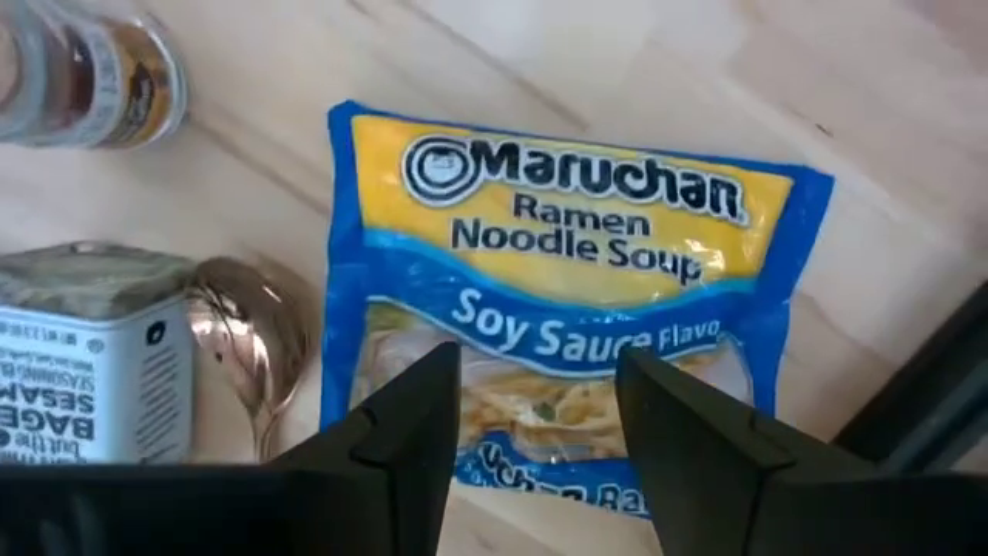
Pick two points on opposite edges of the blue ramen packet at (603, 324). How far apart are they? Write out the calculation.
Real size ≈ 13.5 cm
Edge pixels: (327, 286), (783, 350)
Size in pixels = √((783 − 327)² + (350 − 286)²) = 460 px
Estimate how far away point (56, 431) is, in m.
0.146
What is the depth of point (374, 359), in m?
0.138
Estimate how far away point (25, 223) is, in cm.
17.6
